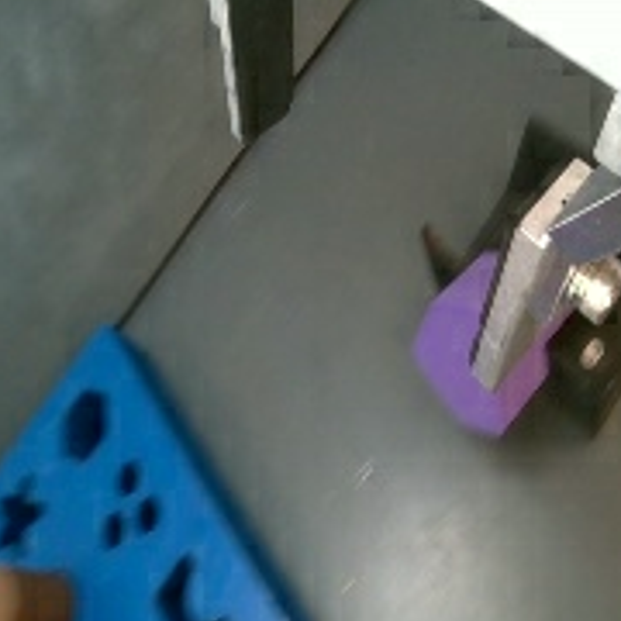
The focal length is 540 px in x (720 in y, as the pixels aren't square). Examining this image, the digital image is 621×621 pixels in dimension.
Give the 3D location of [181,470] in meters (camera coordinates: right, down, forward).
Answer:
(-0.085, 0.079, 0.355)

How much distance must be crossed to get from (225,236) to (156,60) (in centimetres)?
12.2

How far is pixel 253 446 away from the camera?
0.398 meters

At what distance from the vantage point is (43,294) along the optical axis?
0.455m

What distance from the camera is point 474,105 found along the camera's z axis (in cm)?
41.8

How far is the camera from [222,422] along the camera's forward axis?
41.4 centimetres

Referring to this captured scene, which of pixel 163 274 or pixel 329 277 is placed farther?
pixel 163 274

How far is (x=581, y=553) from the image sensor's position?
300 millimetres

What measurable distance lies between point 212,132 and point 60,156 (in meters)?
0.123

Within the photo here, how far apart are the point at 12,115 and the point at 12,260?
0.086 m

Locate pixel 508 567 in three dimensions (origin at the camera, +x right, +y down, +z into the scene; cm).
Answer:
(11.8, 11.5, 31.2)

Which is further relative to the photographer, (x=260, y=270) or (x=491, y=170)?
(x=260, y=270)

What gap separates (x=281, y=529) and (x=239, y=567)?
0.055 m

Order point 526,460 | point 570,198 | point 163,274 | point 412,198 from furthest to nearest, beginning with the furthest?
point 163,274, point 412,198, point 526,460, point 570,198

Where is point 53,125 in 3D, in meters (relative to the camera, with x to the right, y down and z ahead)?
(-0.206, -0.111, 0.441)

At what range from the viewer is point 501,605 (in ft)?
1.009

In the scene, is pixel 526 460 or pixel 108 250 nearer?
pixel 526 460

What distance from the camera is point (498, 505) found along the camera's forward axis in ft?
1.065

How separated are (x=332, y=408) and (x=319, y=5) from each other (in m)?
0.273

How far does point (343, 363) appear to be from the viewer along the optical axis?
0.392m

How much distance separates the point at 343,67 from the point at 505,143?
0.156 m

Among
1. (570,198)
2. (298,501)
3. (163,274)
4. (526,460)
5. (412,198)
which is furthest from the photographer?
(163,274)

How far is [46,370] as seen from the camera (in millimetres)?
464
